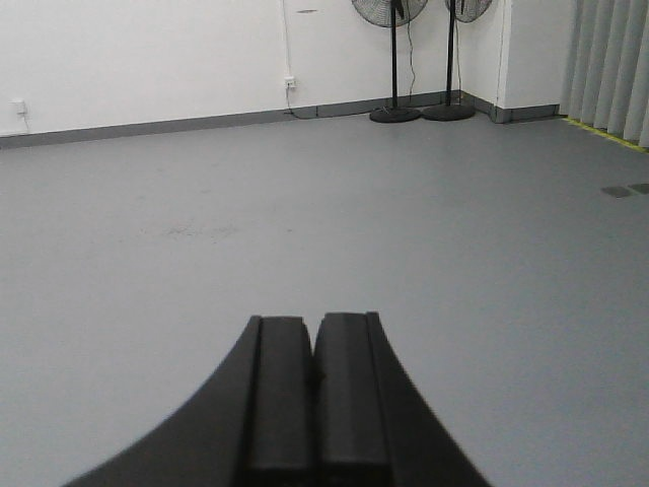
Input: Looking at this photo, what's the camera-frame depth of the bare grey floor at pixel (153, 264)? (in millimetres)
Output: 1987 millimetres
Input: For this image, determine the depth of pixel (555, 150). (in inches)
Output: 109.5 inches
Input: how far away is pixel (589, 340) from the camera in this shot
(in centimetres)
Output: 140.6 centimetres
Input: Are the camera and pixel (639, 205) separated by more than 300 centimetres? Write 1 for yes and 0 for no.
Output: 0
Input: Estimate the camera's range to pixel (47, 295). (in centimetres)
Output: 183.0 centimetres
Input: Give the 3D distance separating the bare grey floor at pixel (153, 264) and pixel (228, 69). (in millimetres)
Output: 2148 millimetres
